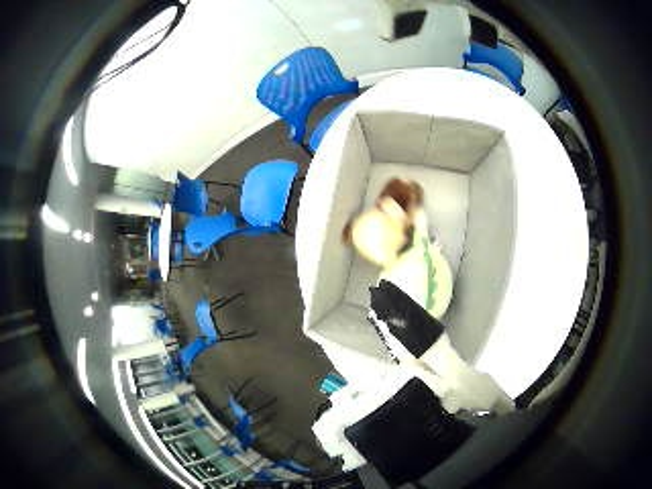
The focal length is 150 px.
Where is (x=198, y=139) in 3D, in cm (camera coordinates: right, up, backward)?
(-196.7, 161.1, -169.0)

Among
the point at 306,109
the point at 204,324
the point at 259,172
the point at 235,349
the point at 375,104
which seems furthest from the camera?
the point at 235,349

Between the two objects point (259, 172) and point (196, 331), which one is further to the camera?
point (196, 331)

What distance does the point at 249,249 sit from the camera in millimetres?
1649

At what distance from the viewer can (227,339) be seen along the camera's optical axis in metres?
1.218

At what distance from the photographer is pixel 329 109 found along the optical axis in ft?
4.572

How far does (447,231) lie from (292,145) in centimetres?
171.0

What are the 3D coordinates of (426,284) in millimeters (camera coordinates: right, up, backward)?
(148, -61, -191)

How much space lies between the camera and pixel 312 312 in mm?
198

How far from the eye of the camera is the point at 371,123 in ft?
0.637

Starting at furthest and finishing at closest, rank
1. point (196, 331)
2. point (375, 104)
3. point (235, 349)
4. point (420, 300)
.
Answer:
1. point (196, 331)
2. point (235, 349)
3. point (375, 104)
4. point (420, 300)

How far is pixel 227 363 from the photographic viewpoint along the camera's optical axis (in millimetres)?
1851

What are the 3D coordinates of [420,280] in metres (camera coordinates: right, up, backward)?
(0.141, -0.056, -0.196)

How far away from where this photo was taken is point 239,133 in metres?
1.804

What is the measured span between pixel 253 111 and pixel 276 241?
170.1 cm

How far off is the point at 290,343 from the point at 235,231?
1.287 meters

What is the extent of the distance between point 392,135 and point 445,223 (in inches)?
7.30

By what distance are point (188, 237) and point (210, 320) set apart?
1.080 m

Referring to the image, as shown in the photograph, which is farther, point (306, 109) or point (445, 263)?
point (306, 109)

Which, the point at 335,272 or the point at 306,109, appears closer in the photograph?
the point at 335,272

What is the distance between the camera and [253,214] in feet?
3.020

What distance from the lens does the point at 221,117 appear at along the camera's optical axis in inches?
55.58

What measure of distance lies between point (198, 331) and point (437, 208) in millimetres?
3999
